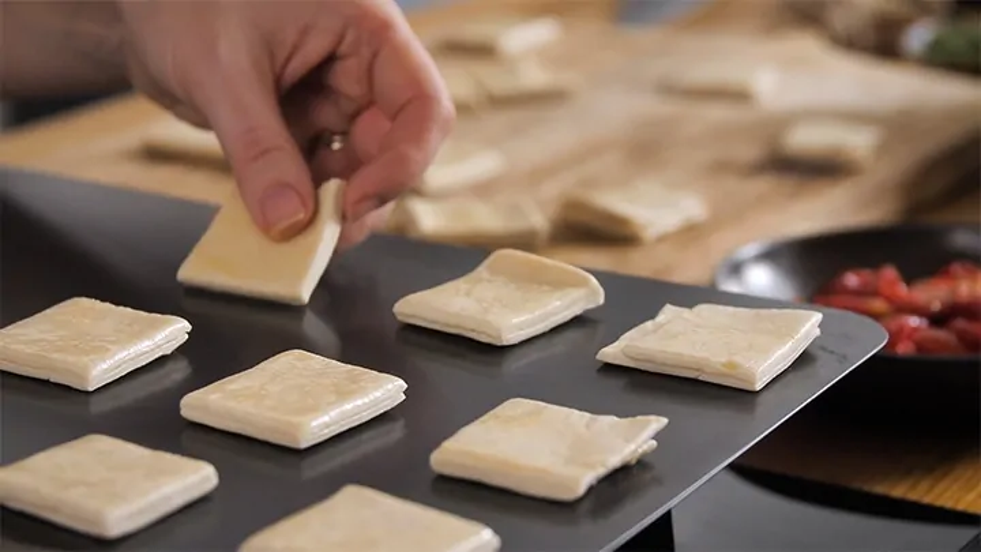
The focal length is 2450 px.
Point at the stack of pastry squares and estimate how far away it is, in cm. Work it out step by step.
Position in the image: (717, 342)
Edges: (600, 350), (818, 334)
Size in pixels = √((818 - 600)² + (350 - 334)²) = 219 px
Actual size ≈ 8.7 cm
Depth = focal length · actual size / size in pixels = 2450 · 8.7 / 219 = 97.3 cm
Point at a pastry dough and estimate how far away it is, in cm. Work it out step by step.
Position in the image: (544, 447)
Edges: (429, 458), (656, 442)
Size in pixels = √((656 - 429)² + (458 - 442)²) = 228 px
Actual size ≈ 8.3 cm
Depth = focal length · actual size / size in pixels = 2450 · 8.3 / 228 = 89.2 cm
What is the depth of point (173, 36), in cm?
118.5
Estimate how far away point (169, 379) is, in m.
1.00
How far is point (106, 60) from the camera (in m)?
1.34
